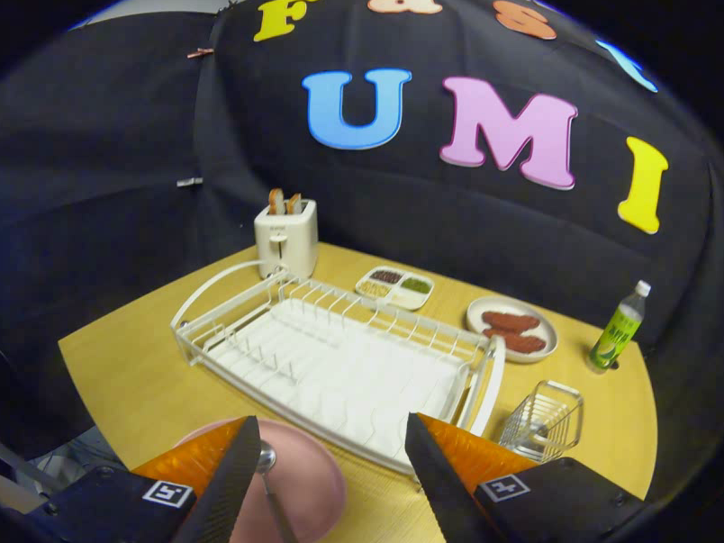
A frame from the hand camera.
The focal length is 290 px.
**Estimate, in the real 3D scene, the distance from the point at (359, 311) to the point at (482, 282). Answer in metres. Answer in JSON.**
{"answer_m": 0.424}

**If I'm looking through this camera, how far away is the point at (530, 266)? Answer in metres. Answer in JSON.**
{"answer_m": 0.714}

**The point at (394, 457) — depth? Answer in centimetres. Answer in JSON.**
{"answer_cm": 26.3}

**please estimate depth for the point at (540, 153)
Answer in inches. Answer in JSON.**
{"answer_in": 23.1}

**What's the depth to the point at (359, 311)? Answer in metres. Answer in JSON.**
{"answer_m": 0.559}

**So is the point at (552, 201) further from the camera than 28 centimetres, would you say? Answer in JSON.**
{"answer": true}

